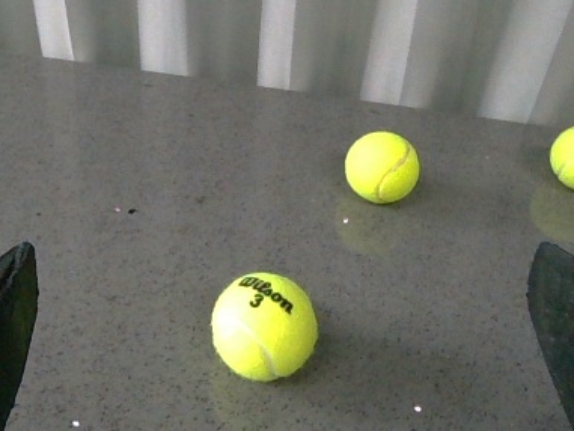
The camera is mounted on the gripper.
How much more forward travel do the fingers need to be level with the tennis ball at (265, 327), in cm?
17.9 centimetres

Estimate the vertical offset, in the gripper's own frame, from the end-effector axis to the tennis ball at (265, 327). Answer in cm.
20.8 centimetres down

